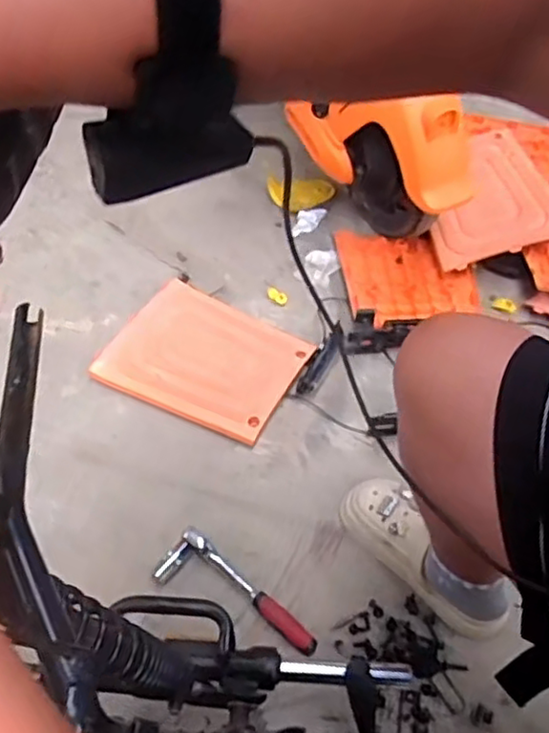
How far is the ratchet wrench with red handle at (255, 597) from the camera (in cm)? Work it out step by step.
Opposite edges: (155, 566), (317, 644)
Real span ≈ 25.1 cm
Span in the image = √((317 − 155)² + (644 − 566)²) = 180 px
Focal length ≈ 650 px
Distance from the camera = focal length × real span / span in the image = 650 × 25.1 / 180 = 90.6 cm
